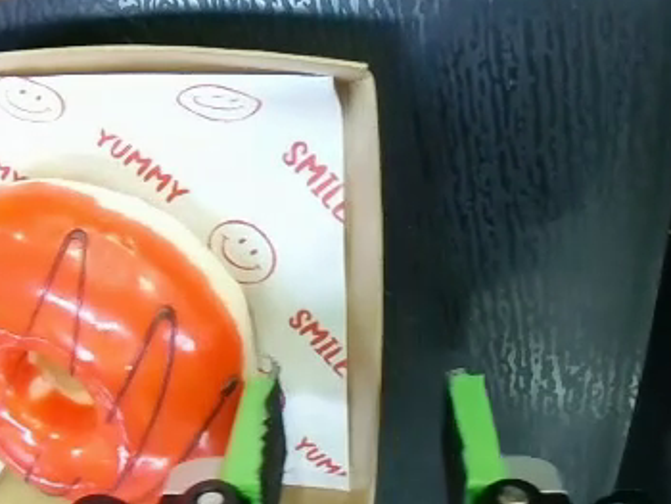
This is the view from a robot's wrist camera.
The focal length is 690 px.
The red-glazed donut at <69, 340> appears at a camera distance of 13.3 cm.
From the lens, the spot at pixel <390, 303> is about 17.6 cm away.
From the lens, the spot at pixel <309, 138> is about 12.8 cm away.
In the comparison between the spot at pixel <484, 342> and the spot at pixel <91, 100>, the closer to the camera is the spot at pixel <91, 100>.
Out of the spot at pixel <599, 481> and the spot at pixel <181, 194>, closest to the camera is the spot at pixel <181, 194>.
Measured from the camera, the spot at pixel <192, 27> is 15.0 cm away.
